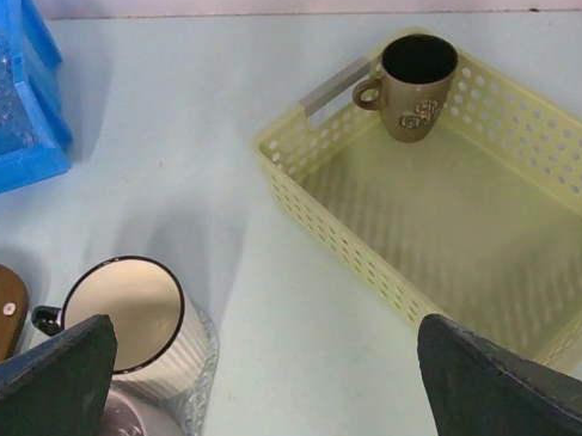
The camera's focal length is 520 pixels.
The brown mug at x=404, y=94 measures 0.07 m across.
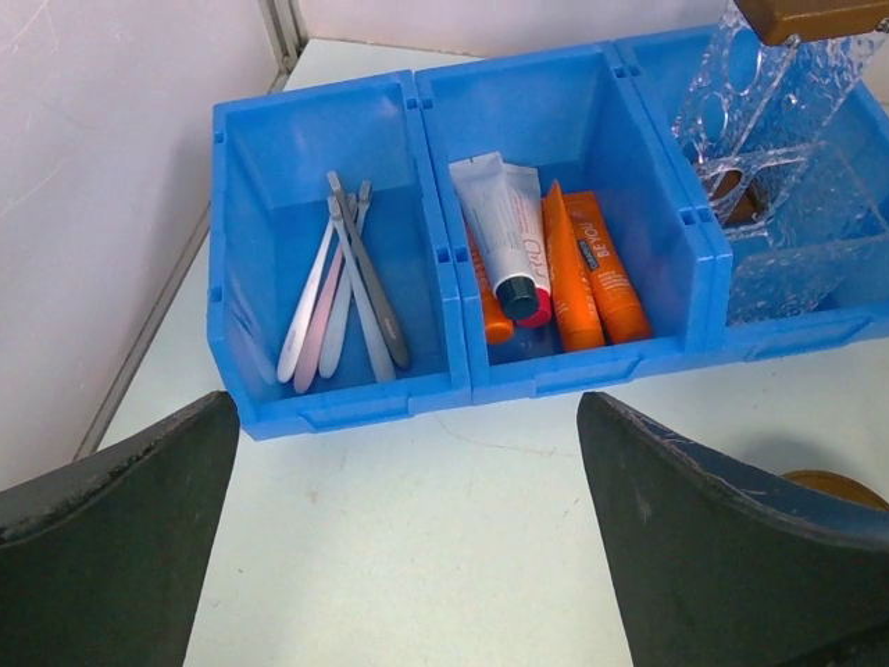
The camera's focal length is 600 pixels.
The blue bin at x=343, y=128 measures 0.15 m across.
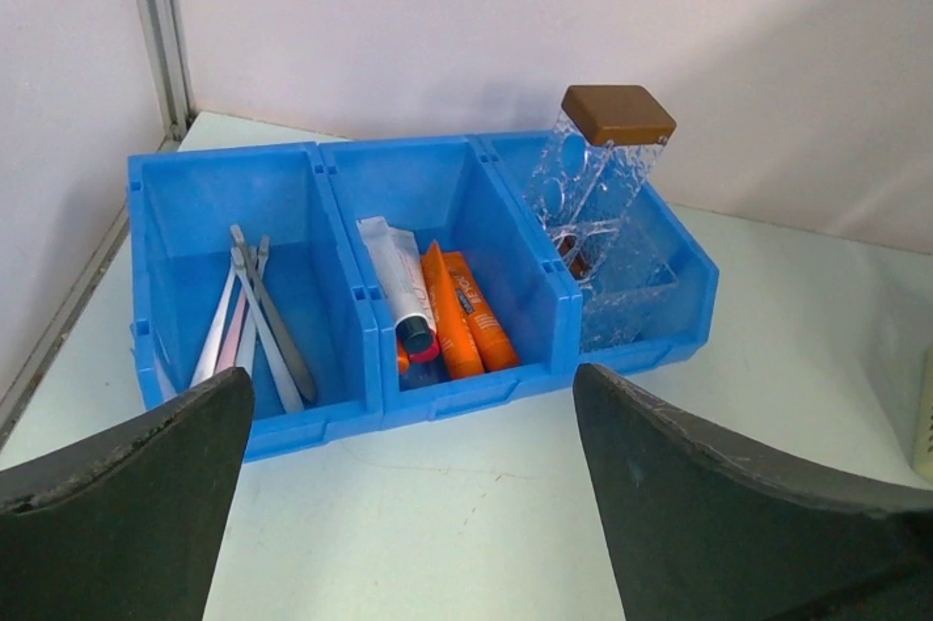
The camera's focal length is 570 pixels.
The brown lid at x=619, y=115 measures 0.08 m across.
